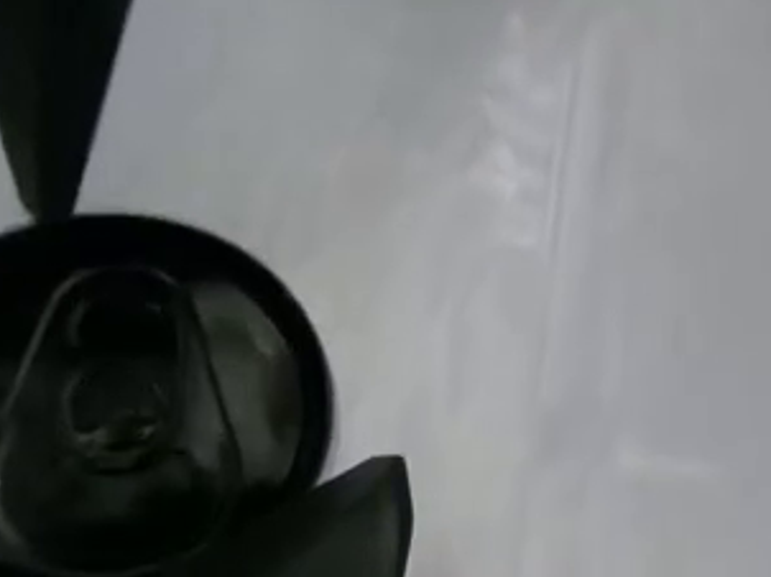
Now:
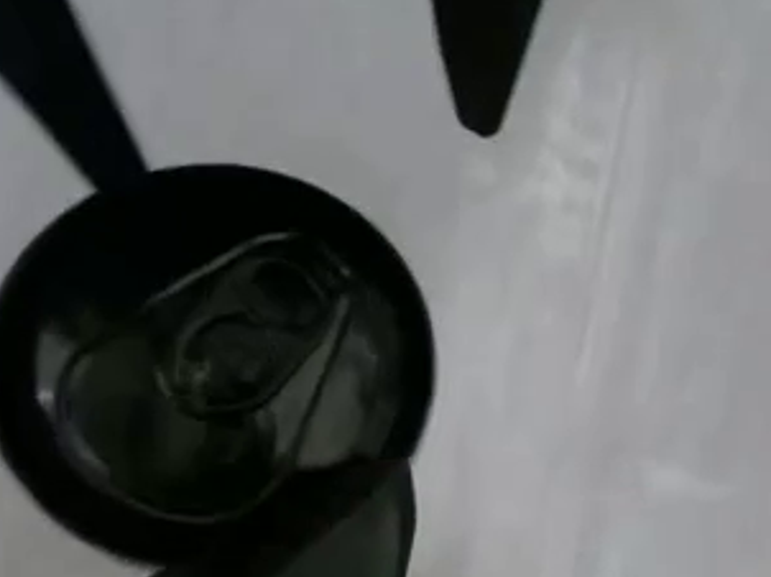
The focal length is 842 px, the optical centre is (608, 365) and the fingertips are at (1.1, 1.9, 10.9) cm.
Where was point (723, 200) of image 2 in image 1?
[668, 179]
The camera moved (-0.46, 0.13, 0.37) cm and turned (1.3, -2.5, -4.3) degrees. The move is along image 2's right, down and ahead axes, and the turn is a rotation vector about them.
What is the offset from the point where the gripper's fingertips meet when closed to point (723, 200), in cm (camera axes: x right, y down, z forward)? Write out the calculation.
Match in image 1: (668, 179)
Lens distortion: small
With the camera's turn undone = (668, 179) rotated by (-1.3, 2.5, 4.3) degrees = (718, 205)
Disparity in x = 718 - 723 = -5 px, too small to triangulate
Depth ≈ 33.6 cm
Right of the camera = (x - centre x) · depth / focal length = (723 - 608) · 33.6 / 842 = 4.6 cm
Down from the camera = (y - centre y) · depth / focal length = (200 - 365) · 33.6 / 842 = -6.6 cm
From the fingertips = (right, down, depth) - fingertips = (4.6, -6.6, 33.6) - (1.1, 1.9, 10.9) = (3.5, -8.5, 22.7) cm
If I closed now, would that point be between the fingertips? no
